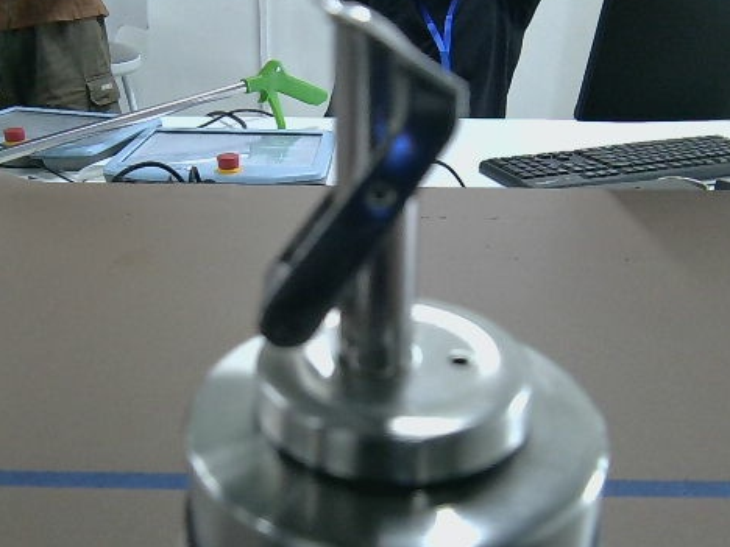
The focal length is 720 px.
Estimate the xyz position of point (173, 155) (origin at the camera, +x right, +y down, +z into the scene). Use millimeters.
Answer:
(-267, -165, 998)

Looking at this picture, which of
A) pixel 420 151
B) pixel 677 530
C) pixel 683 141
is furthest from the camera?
pixel 683 141

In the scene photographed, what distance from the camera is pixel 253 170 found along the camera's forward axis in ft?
3.086

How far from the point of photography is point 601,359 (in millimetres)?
416

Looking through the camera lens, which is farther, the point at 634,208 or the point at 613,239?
the point at 634,208

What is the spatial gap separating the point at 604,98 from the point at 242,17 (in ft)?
6.143

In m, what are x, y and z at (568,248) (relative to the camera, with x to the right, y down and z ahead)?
(0.153, -0.019, 0.556)

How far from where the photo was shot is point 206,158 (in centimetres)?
98.9

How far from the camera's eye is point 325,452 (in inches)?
3.01

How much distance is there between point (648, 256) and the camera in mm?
548

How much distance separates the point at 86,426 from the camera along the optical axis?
0.340 metres

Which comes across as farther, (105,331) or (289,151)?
(289,151)

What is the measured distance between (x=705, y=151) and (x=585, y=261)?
681mm

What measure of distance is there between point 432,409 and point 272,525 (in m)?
0.021

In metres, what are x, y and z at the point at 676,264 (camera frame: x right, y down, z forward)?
(0.225, -0.006, 0.538)

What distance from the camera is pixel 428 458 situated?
0.076 meters

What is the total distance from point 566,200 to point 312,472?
61.0 cm

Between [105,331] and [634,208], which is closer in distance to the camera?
[105,331]

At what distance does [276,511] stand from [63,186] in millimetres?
640

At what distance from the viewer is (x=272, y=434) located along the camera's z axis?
3.17 inches

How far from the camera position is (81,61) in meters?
1.659

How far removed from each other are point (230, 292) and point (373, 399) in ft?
1.321

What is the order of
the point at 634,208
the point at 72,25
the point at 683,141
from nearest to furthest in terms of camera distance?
1. the point at 634,208
2. the point at 683,141
3. the point at 72,25
